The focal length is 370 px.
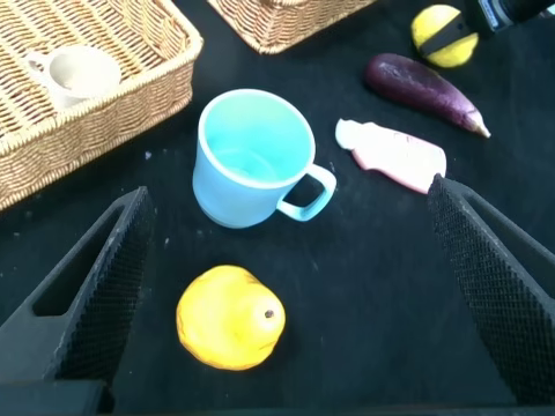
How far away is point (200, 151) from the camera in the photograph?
244 mm

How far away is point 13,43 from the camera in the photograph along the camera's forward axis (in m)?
0.317

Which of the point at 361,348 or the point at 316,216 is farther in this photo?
the point at 316,216

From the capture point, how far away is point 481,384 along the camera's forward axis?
0.327 meters

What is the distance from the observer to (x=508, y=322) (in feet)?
0.290

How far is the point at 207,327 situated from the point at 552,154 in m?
0.494

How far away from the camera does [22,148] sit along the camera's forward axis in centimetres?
23.4

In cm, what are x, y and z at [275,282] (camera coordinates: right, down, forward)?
(-0.2, 6.2, 31.1)

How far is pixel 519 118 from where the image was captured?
1.651ft

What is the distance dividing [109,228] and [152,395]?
201mm

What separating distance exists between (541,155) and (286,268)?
38.5cm

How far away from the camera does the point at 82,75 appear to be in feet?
0.966

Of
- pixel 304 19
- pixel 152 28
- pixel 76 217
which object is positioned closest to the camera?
pixel 76 217

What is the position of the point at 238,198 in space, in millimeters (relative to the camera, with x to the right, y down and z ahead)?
(-27, -7, 255)

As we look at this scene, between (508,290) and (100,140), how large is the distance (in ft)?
0.957

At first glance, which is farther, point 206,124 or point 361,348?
point 361,348

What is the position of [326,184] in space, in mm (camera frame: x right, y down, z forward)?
(34, -16, 262)

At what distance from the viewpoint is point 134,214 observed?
10.1cm

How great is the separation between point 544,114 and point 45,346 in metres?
0.629

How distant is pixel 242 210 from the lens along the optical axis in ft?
0.906

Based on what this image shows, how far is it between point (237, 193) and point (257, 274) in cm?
8.8

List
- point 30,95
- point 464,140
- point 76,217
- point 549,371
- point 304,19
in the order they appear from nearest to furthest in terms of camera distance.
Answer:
point 549,371 → point 76,217 → point 30,95 → point 304,19 → point 464,140

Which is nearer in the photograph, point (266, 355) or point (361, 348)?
point (266, 355)
